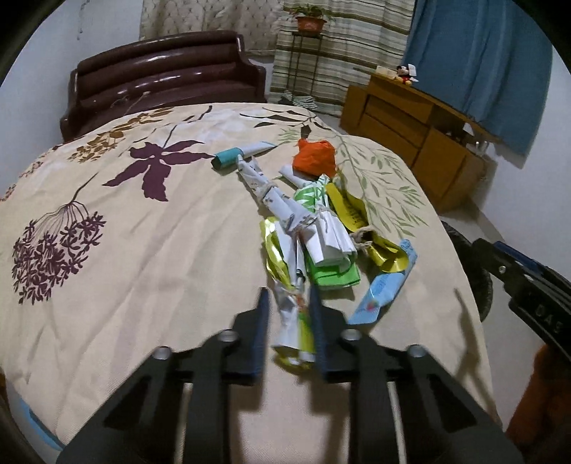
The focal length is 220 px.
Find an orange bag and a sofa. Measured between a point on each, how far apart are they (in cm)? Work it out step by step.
Orange bag: at (316, 157), depth ≈ 18.7 cm
Sofa: at (164, 82), depth ≈ 140.2 cm
Offset in the image plane ≈ 183.7 cm
Depth offset = 140.2 - 18.7 = 121.5 cm
Straight-line distance = √(offset in the image plane² + depth offset²) = √(183.7² + 121.5²) = 220.2 cm
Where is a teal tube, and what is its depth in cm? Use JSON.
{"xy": [228, 159], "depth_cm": 19.8}
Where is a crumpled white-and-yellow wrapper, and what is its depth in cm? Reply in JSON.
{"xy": [294, 321], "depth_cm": 10.1}
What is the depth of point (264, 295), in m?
0.107
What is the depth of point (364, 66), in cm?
164.0
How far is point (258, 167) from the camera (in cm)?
19.5
